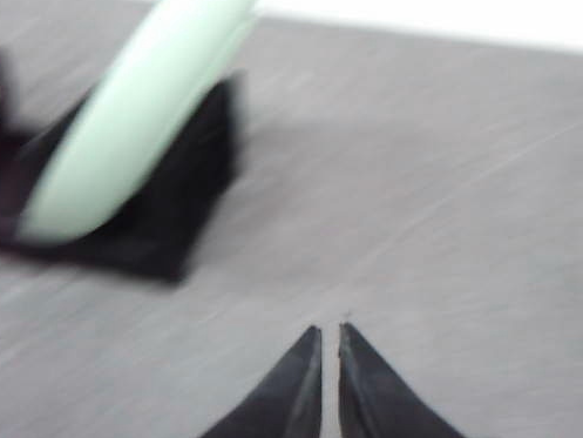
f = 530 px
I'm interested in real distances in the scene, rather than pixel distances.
- Determine the distance from the point at (122, 1) to the point at (177, 292).
- 515 mm
- At what distance from the camera does the point at (351, 419) appear?
- 97 mm
- Depth reading at the point at (258, 201)?
- 385 mm
- In this picture, how far from the camera is the point at (122, 1)?
- 692 mm
